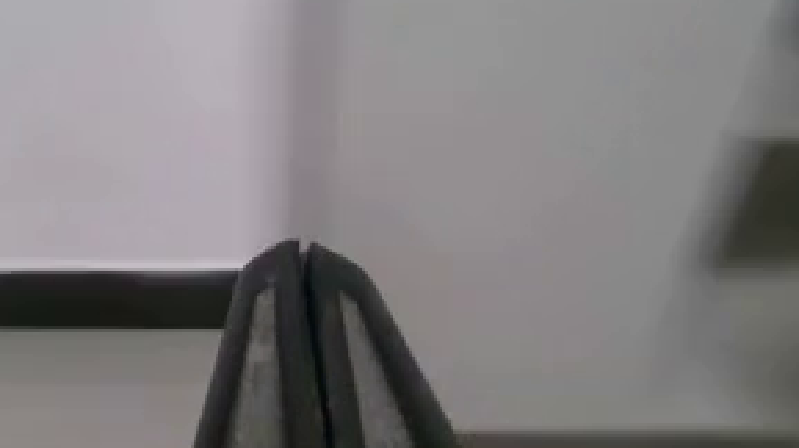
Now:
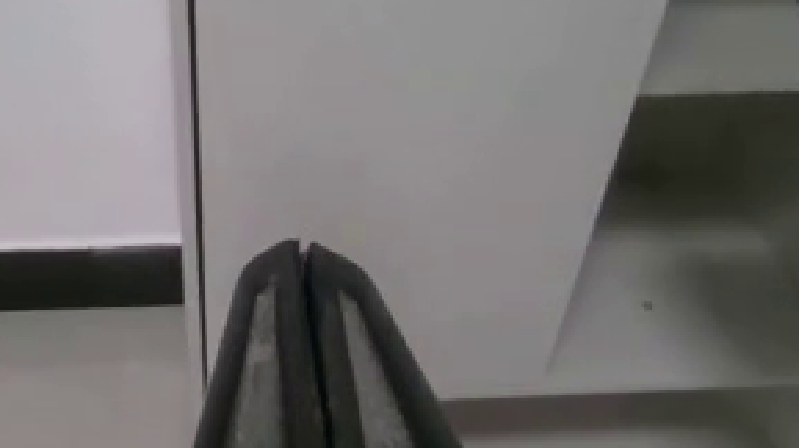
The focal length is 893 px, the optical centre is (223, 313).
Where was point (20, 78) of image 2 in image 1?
[121, 108]
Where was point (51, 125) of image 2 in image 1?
[146, 153]
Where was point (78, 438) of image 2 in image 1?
out of view
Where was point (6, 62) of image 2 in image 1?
[109, 92]
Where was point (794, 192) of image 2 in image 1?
out of view
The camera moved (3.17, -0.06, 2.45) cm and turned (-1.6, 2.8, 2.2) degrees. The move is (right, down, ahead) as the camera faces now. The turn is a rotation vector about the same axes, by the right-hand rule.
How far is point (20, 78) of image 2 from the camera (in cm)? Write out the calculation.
Match in image 1: (121, 108)
Lens distortion: small
With the camera's turn undone = (121, 108) rotated by (1.6, -2.8, -2.2) degrees = (67, 85)
Shift in x = 67 - 20 = 47 px
Pixels from centre = 67 - 223 = -156 px
Depth = (focal length * move right - pixels from centre * move ahead) / shift = (893 * 3.17 - (-156) * 2.45) / 47 = (2830.81 - (-382.2)) / 47 = 3213.01 / 47 = 68.4 cm
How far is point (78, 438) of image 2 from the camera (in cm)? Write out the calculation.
Match in image 1: out of view, so can't triangulate
Depth by eye: about 70.2 cm
